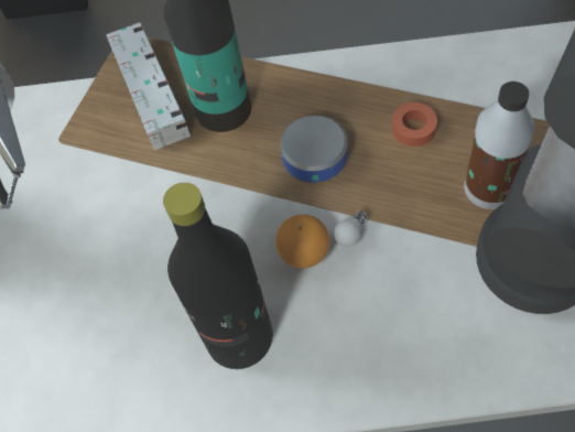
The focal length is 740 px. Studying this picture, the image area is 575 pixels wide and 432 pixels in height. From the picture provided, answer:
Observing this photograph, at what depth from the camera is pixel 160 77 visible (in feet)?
3.23

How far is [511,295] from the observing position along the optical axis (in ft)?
2.62

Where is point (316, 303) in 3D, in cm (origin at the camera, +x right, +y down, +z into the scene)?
(3.4, 10.0, 85.0)

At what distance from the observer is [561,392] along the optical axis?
0.77m

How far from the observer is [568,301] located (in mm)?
787

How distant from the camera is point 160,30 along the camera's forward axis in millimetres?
2335

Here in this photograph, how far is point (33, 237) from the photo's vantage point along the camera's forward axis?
92.9 cm

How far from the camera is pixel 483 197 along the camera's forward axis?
0.87m

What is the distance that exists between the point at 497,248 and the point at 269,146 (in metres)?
0.34

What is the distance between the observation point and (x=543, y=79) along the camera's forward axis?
97.7 centimetres

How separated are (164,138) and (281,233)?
22.8 cm

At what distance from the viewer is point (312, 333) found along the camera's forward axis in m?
0.83

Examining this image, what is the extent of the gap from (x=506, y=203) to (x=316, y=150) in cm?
25.7

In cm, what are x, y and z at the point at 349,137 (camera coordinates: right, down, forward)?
(8.1, -10.3, 95.7)

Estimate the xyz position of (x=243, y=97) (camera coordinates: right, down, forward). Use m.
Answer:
(-0.056, -0.153, 0.950)
